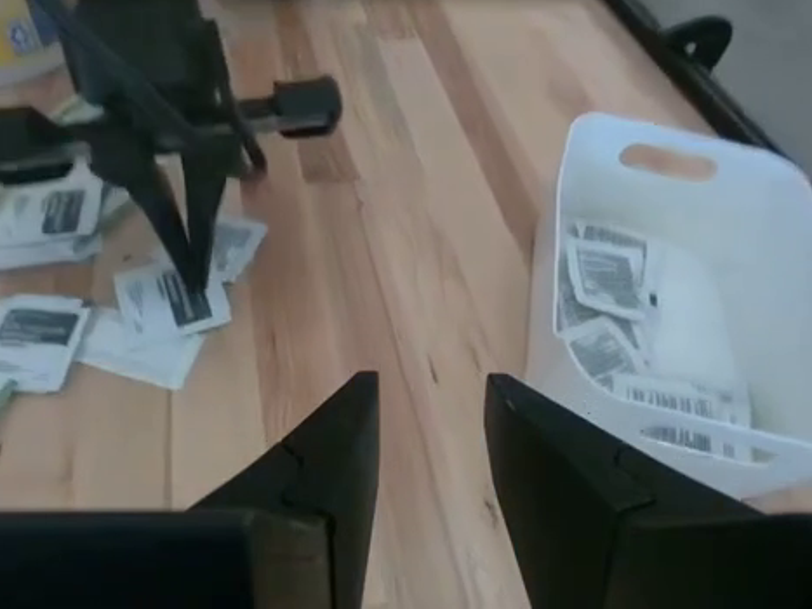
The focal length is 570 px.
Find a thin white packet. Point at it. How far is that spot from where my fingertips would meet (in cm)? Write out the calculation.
Where the fingertips would meet: at (440, 391), depth ≈ 10.9 cm
Thin white packet: at (25, 340), depth ≈ 28.8 cm
Ahead = object depth - fingertip depth = 28.8 - 10.9 = 17.9 cm
Right of the fingertips ≈ -19.7 cm
Down from the fingertips ≈ 0.5 cm
Distance = √(ahead² + right² + down²) = √(17.9² + (-19.7)² + 0.5²) = 26.6 cm
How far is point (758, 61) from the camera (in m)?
2.50
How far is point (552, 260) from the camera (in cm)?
29.9
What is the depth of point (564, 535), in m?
0.07
